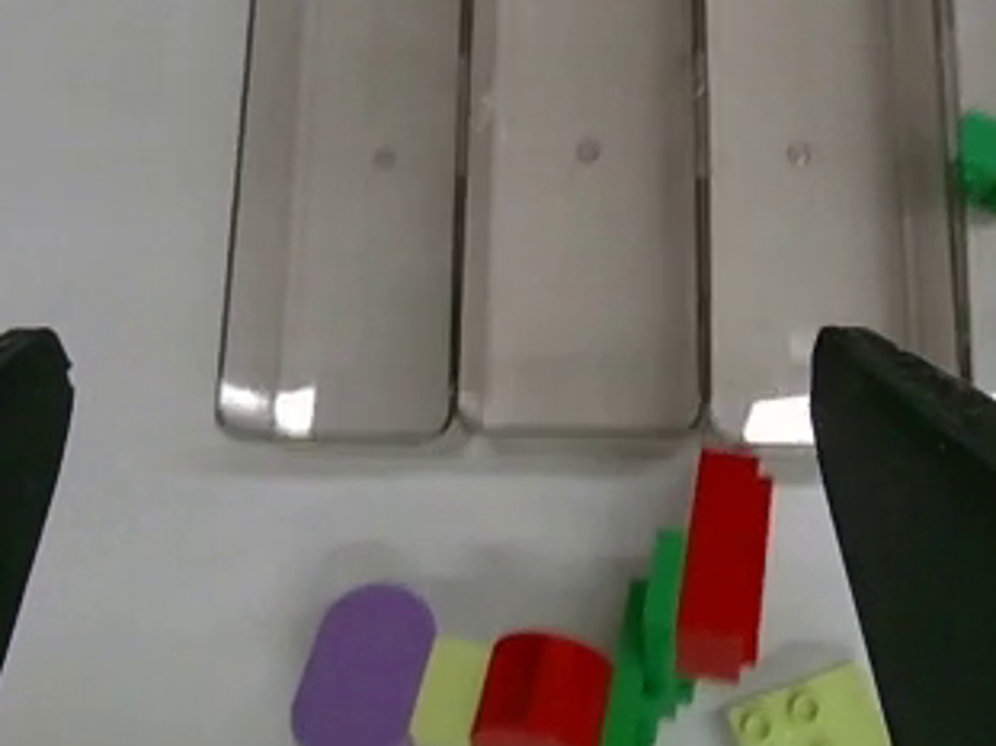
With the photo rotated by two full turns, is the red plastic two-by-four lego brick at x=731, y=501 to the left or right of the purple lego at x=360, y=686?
Right.
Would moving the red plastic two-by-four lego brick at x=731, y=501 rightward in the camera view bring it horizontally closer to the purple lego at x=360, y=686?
No.
